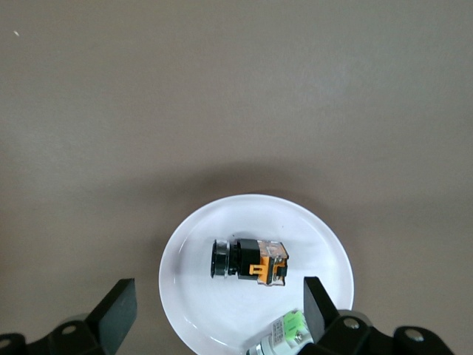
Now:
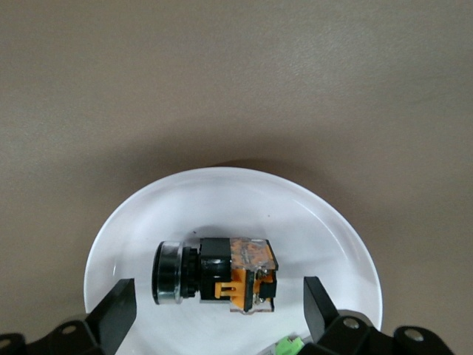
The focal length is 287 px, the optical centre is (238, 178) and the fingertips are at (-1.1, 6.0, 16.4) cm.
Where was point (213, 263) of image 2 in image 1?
[249, 253]
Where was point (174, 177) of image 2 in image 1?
[225, 199]
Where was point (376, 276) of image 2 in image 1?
[350, 269]
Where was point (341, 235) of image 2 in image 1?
[328, 240]
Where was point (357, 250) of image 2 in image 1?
[338, 251]
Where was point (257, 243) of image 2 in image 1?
[275, 244]
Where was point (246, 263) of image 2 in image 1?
[269, 254]
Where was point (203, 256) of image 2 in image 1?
[242, 249]
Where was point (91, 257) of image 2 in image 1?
[167, 247]
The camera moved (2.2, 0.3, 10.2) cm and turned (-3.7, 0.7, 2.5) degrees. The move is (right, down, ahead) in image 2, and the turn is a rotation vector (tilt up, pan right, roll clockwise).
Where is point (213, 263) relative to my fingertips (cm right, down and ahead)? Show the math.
Match in image 1: (249, 253)
Lens distortion: small
Without the rotation = (249, 253) rotated by (3.7, -0.7, -2.5) degrees = (248, 233)
Disparity in x = 248 - 213 = 35 px
Pixels from centre = 248 - 238 = 10 px
Depth = (focal length × move right - pixels from centre × move ahead) / disparity = (287 × 2.2 - 10 × 10.2) / 35 = (631.4 - 102) / 35 = 529.4 / 35 = 15.1 cm
Right of the camera = (x - centre x) × depth / focal length = (213 - 238) × 15.1 / 287 = -1.3 cm
Down from the camera = (y - centre y) × depth / focal length = (263 - 178) × 15.1 / 287 = 4.5 cm
Offset = (right, down, depth) - fingertips = (-1.3, 4.5, 15.1) - (-1.1, 6.0, 16.4) = (-0.2, -1.5, -1.3) cm
If I closed now, would that point be between the fingertips? maybe
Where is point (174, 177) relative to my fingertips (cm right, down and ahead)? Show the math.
Match in image 1: (225, 199)
Lens distortion: small
Without the rotation = (225, 199) rotated by (3.7, -0.7, -2.5) degrees = (222, 181)
Disparity in x = 222 - 174 = 48 px
Pixels from centre = 222 - 238 = -16 px
Depth = (focal length × move right - pixels from centre × move ahead) / disparity = (287 × 2.2 - (-16) × 10.2) / 48 = (631.4 - (-163.2)) / 48 = 794.6 / 48 = 16.6 cm
Right of the camera = (x - centre x) × depth / focal length = (174 - 238) × 16.6 / 287 = -3.7 cm
Down from the camera = (y - centre y) × depth / focal length = (177 - 178) × 16.6 / 287 = -0.1 cm
Offset = (right, down, depth) - fingertips = (-3.7, -0.1, 16.6) - (-1.1, 6.0, 16.4) = (-2.6, -6.1, 0.2) cm
If I closed now, would that point be between the fingertips? no
